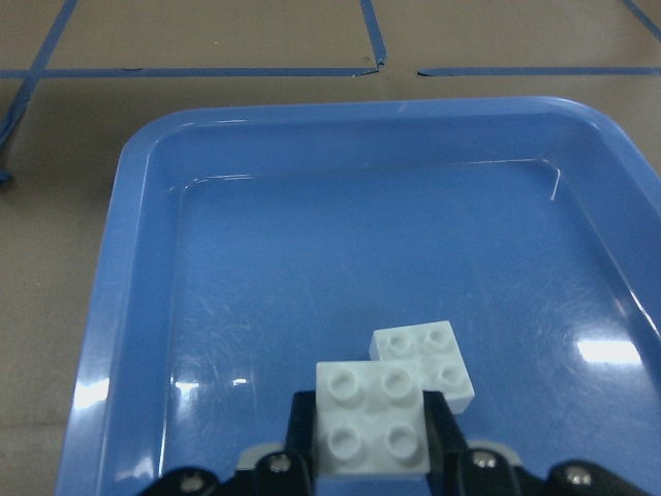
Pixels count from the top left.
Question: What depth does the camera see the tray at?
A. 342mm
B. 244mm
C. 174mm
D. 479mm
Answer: B

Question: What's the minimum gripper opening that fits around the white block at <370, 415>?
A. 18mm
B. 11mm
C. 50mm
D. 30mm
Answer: D

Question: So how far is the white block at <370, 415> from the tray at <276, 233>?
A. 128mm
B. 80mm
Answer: A

